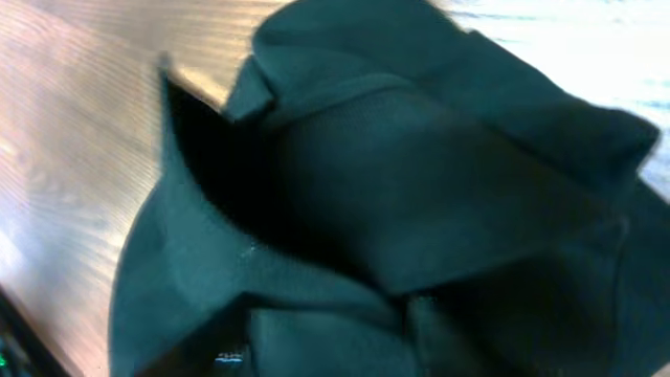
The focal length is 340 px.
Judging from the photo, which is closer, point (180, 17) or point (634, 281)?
point (634, 281)

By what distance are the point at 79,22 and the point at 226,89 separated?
0.203 meters

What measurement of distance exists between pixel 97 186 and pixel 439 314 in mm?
348

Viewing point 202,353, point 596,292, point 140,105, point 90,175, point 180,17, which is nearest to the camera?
point 202,353

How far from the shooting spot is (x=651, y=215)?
0.126 metres

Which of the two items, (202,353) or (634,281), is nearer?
(202,353)

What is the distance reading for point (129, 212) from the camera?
29.8 centimetres

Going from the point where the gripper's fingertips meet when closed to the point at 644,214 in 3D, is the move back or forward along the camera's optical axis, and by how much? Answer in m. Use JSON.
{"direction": "forward", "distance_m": 0.032}

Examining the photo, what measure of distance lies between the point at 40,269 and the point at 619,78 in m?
0.541

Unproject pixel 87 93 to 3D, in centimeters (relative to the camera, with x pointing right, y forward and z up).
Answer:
(-23.0, 31.7, 8.8)

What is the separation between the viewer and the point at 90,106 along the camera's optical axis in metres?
0.315

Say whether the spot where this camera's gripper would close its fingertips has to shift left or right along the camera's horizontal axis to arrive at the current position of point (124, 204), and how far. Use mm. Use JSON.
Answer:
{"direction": "left", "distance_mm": 186}

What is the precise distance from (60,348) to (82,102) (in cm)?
28.1

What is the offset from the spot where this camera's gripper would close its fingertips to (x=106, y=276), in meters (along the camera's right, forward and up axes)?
(-0.218, 0.231, -0.052)

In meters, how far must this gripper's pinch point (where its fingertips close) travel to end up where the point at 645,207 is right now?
0.126

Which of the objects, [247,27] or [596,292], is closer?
[596,292]

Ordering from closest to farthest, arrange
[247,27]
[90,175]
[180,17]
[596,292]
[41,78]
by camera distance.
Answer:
[596,292] → [247,27] → [180,17] → [90,175] → [41,78]

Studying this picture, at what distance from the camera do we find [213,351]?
0.206 ft

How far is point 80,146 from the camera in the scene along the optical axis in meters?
0.330

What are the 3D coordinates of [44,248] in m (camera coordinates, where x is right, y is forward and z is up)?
(-0.328, 0.384, -0.070)

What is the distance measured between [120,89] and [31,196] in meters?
0.213

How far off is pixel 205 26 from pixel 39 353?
1.389ft

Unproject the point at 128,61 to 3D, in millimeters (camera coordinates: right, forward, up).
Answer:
(-172, 283, 106)

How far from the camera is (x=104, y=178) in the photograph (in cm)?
31.4

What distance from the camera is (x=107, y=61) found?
0.975 feet

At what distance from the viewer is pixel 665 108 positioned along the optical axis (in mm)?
128

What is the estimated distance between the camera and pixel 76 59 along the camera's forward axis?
32.1cm
